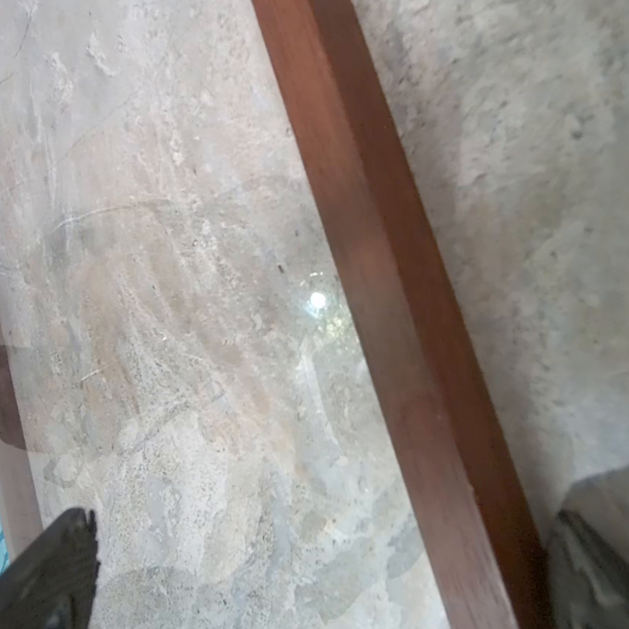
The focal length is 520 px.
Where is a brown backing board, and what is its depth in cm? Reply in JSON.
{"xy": [483, 545], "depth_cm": 9.3}
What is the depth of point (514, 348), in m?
0.10
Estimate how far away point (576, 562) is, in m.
0.08
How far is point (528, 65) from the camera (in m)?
0.09
